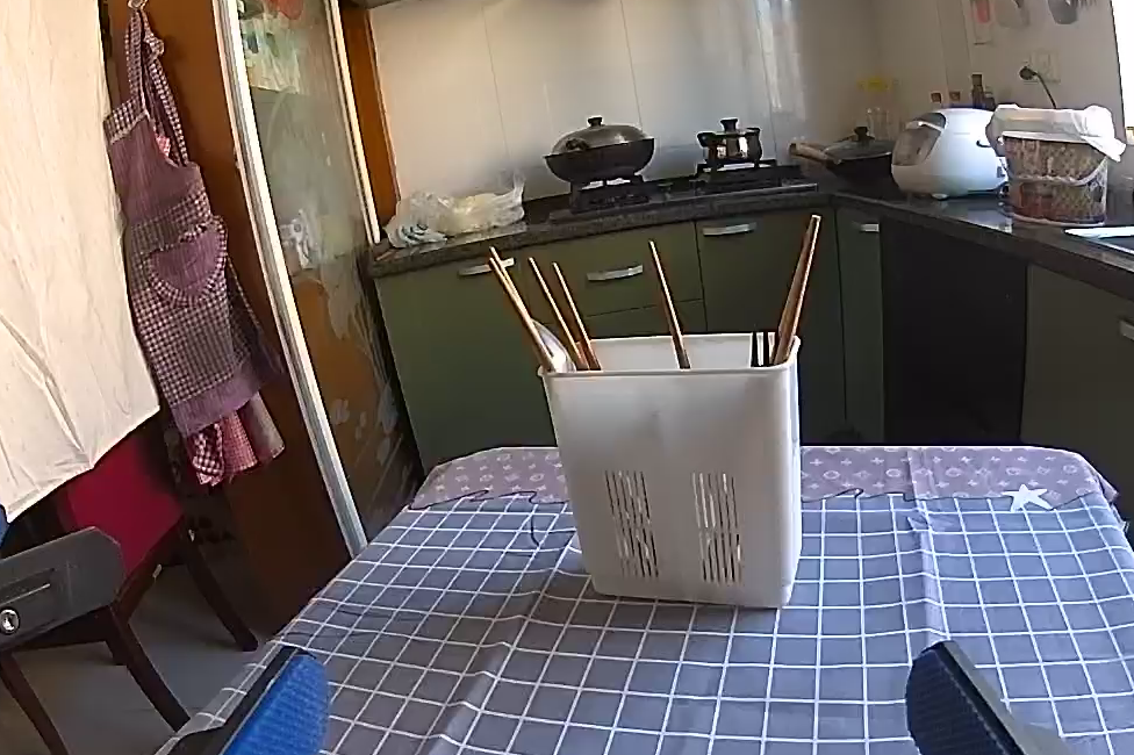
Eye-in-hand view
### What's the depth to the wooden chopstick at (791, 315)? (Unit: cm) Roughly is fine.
39 centimetres from the camera.

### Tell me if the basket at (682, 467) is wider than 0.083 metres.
Yep

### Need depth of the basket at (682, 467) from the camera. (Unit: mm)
It's about 403 millimetres away.

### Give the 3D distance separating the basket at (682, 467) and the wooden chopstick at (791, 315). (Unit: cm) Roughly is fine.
It comes to 11 centimetres.

